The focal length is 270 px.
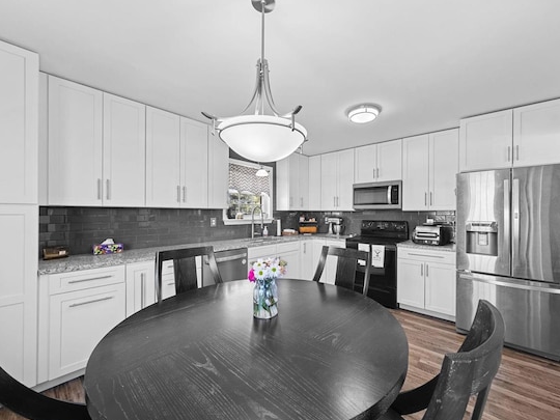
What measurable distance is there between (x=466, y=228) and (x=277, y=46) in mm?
2621

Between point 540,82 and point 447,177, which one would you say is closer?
point 540,82

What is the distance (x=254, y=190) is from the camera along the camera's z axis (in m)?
4.44

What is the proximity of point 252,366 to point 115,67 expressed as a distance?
7.76 ft

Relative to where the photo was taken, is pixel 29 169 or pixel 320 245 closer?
pixel 29 169

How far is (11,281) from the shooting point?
194 cm

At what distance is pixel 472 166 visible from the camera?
9.46 feet

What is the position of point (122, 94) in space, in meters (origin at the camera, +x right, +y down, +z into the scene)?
(-1.49, -1.10, 2.66)

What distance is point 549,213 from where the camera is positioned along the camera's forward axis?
2.31 metres

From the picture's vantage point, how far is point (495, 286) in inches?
102

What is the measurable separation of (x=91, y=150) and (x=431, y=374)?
3.51m

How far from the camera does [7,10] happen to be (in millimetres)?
1634

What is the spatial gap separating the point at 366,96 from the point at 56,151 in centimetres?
273

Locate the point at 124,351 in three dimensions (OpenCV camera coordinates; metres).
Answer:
(-0.60, 0.55, 1.09)

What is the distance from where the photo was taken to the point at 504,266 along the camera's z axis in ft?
8.32

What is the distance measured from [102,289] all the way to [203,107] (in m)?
1.93

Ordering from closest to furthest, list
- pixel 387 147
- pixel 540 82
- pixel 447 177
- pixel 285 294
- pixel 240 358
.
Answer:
pixel 240 358 < pixel 285 294 < pixel 540 82 < pixel 447 177 < pixel 387 147

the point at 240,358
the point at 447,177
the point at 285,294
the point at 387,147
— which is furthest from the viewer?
the point at 387,147

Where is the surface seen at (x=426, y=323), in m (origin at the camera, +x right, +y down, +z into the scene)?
(1.80, 1.38, 3.16)

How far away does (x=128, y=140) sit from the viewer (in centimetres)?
273

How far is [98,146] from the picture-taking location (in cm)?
253

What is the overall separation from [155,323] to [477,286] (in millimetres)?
3044
